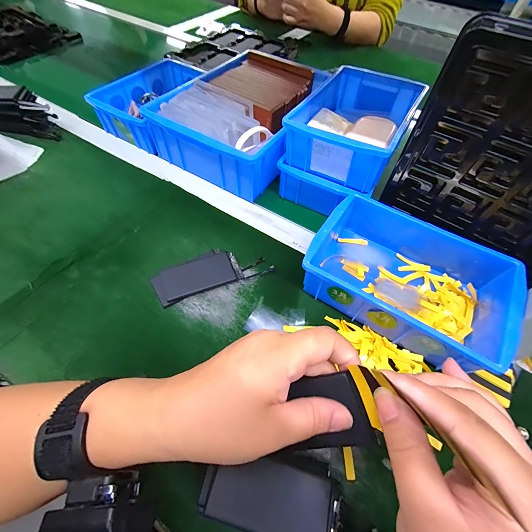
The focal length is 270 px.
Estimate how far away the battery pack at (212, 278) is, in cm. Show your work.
Edges: (155, 294), (263, 257)
Physical size ≈ 14.0 cm
Apparent size = √((263 - 155)² + (294 - 257)²) = 114 px
Distance from the camera = focal length × physical size / apparent size = 270 × 14.0 / 114 = 33.2 cm
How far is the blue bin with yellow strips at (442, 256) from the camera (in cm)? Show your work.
Edges: (306, 252), (520, 340)
Physical size ≈ 26.1 cm
Apparent size = √((520 - 306)² + (340 - 252)²) = 231 px
Distance from the camera = focal length × physical size / apparent size = 270 × 26.1 / 231 = 30.5 cm
